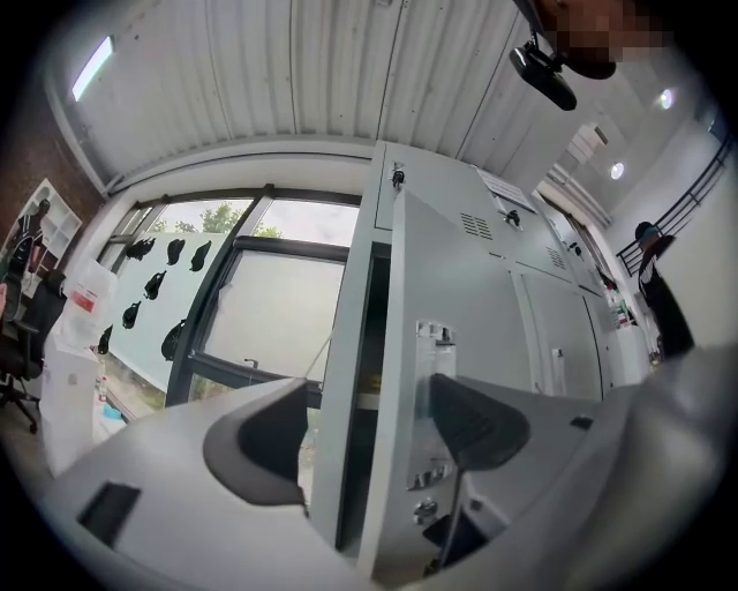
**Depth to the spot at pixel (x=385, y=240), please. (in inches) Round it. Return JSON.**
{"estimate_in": 10}

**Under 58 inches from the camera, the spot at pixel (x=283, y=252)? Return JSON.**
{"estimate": true}

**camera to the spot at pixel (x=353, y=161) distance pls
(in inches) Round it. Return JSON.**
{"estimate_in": 47}

